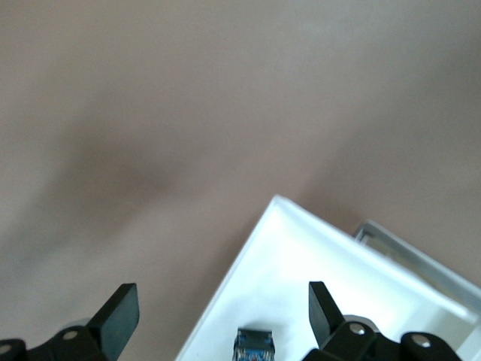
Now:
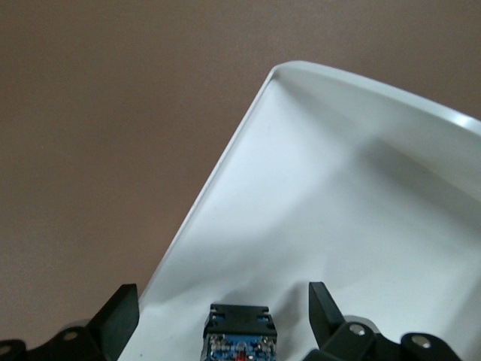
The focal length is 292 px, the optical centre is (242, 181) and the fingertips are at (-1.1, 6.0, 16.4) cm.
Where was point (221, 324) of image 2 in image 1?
[243, 342]
